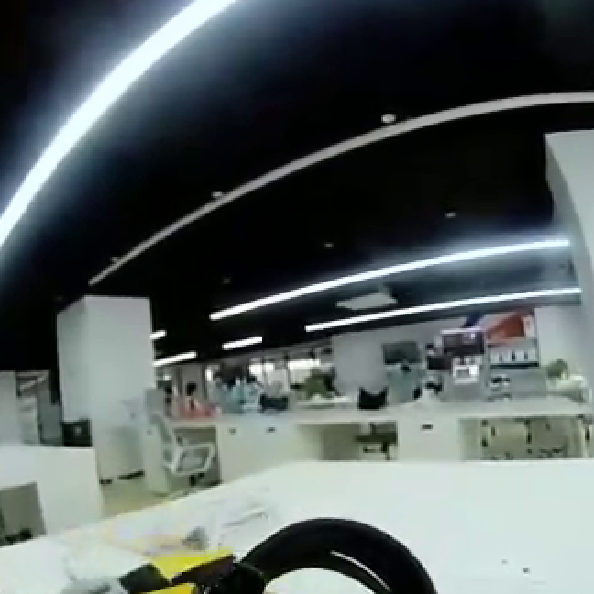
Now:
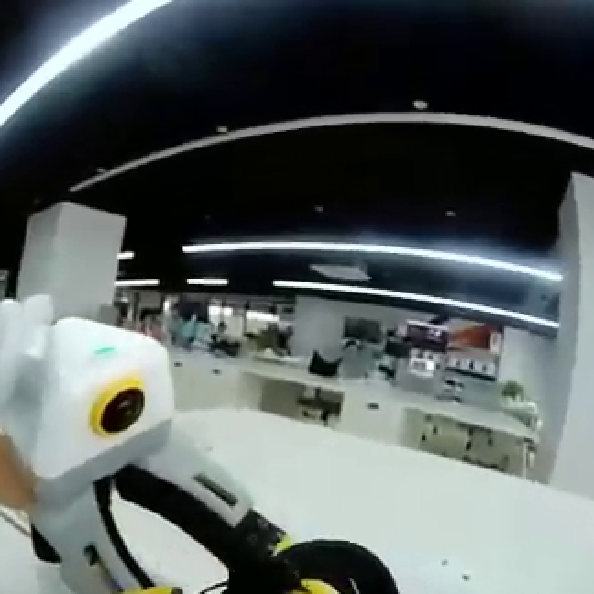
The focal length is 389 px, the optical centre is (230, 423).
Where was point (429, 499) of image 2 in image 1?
[485, 506]
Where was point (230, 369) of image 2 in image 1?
[283, 424]
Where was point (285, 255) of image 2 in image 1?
[310, 299]
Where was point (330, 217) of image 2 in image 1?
[342, 250]
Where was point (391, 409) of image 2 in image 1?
[445, 424]
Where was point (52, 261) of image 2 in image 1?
[88, 354]
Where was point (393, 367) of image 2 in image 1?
[439, 381]
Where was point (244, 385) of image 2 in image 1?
[301, 437]
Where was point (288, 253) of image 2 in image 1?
[313, 297]
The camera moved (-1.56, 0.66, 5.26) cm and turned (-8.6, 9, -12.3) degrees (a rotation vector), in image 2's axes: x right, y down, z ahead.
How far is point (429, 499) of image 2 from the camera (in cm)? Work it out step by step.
Same point in image 1: (485, 506)
Lens distortion: too large to triangulate
Estimated depth ≈ 54.6 cm
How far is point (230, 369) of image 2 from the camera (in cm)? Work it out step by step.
Same point in image 1: (283, 424)
Lens distortion: small
With the camera's turn undone = (283, 424) rotated by (8.6, -9, 12.3) degrees = (227, 371)
Parallax in x = 227 - 230 = -3 px, too small to triangulate
Estimated depth ≈ 284.5 cm
